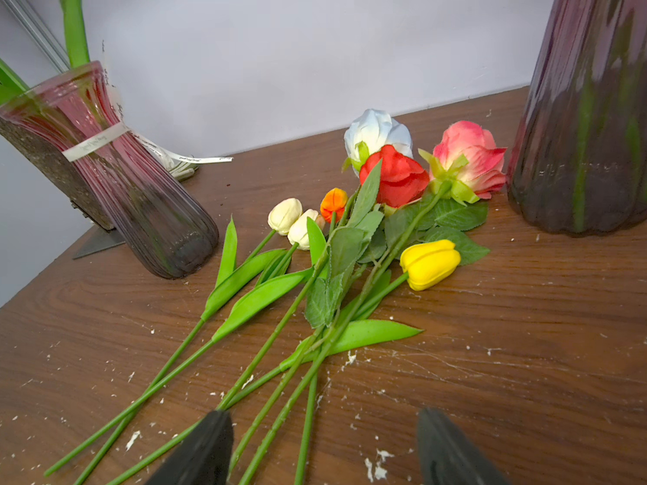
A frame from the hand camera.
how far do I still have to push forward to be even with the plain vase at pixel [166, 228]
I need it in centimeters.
26.8 cm
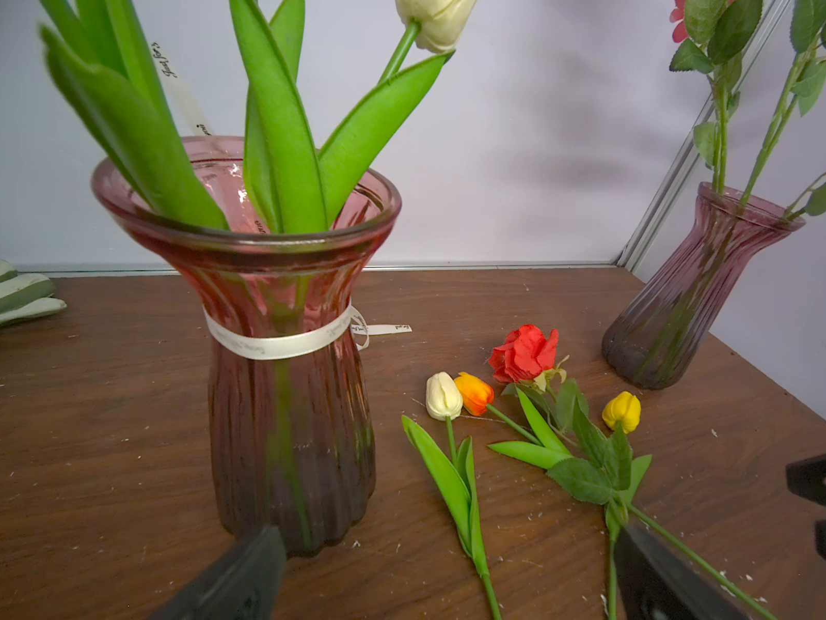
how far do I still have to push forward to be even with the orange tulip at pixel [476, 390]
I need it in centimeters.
22.2 cm
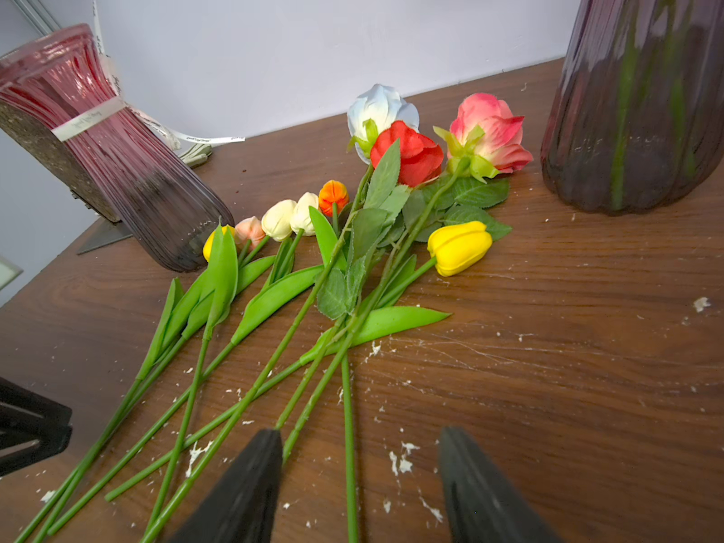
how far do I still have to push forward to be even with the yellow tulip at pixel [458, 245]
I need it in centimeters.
14.3 cm
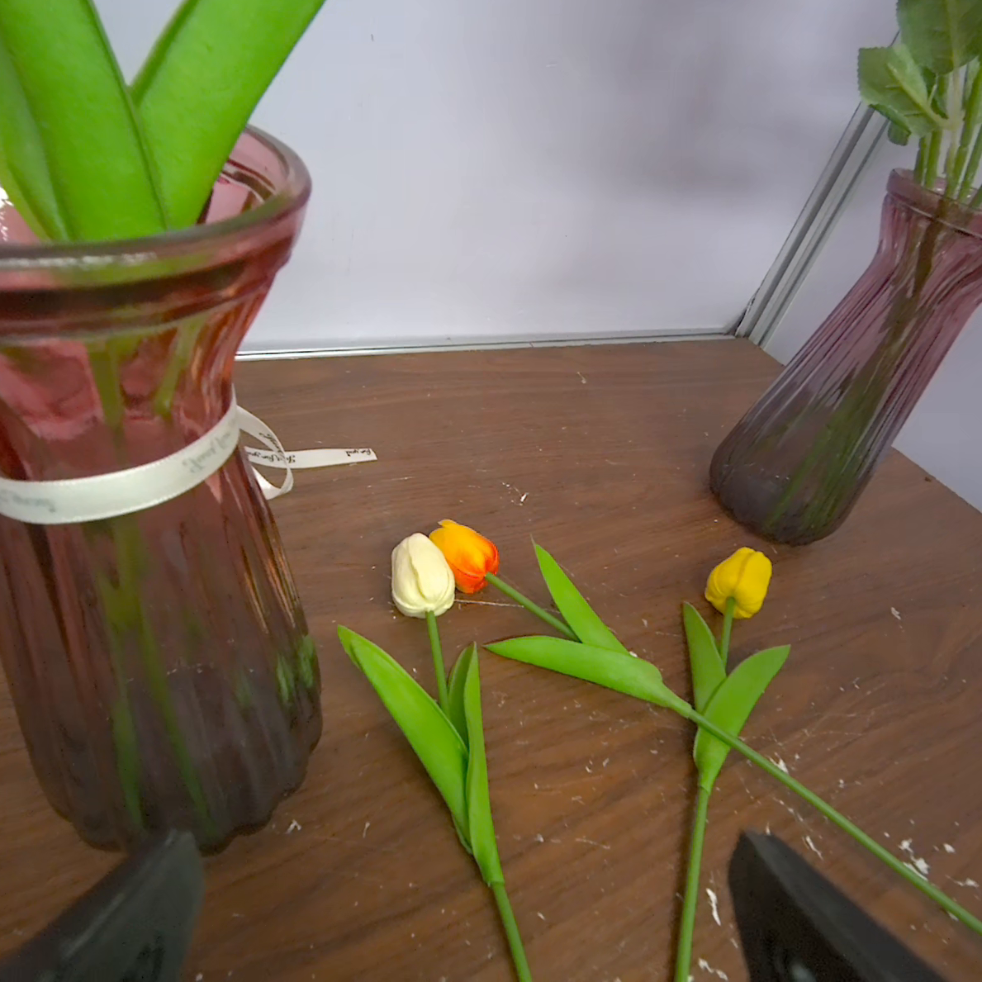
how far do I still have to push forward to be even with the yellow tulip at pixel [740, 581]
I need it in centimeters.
23.8 cm
